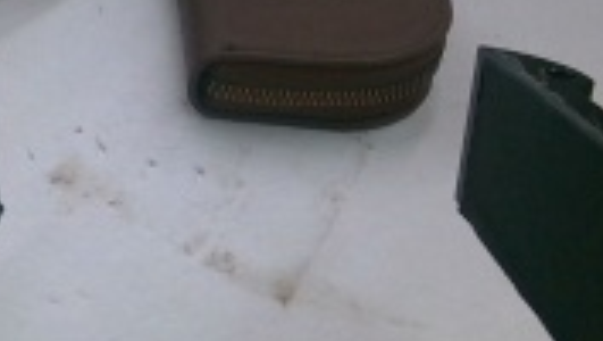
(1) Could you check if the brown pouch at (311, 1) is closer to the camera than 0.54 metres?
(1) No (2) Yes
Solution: (2) Yes
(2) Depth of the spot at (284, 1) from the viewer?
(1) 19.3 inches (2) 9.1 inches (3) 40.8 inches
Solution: (2) 9.1 inches
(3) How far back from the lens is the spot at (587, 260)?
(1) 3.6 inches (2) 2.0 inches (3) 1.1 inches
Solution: (1) 3.6 inches
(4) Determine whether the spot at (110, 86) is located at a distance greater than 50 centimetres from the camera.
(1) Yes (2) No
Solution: (2) No
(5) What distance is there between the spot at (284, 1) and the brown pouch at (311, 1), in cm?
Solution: 0.9 centimetres.
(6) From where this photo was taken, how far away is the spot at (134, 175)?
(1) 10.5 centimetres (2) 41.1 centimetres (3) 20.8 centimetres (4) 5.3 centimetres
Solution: (3) 20.8 centimetres
